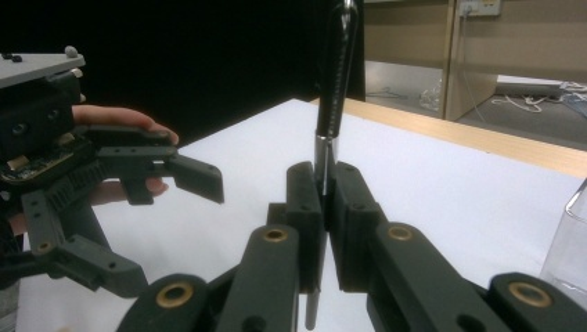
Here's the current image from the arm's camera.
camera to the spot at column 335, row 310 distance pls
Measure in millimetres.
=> About 232 millimetres
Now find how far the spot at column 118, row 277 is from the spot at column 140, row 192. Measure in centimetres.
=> About 9 centimetres
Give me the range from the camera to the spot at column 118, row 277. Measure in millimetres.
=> About 129 millimetres
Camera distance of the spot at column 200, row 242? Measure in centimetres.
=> About 32 centimetres
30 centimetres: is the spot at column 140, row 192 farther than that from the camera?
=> No
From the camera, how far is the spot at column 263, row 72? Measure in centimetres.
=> About 116 centimetres
